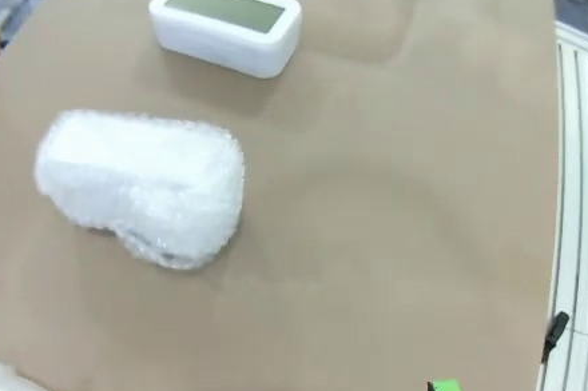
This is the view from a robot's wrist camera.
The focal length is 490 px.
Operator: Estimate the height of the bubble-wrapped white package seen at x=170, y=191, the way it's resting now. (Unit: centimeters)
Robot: 8.3 centimetres
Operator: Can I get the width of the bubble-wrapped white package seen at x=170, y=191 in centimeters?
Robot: 9.6 centimetres
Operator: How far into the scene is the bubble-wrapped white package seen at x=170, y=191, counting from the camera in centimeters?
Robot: 29.9 centimetres
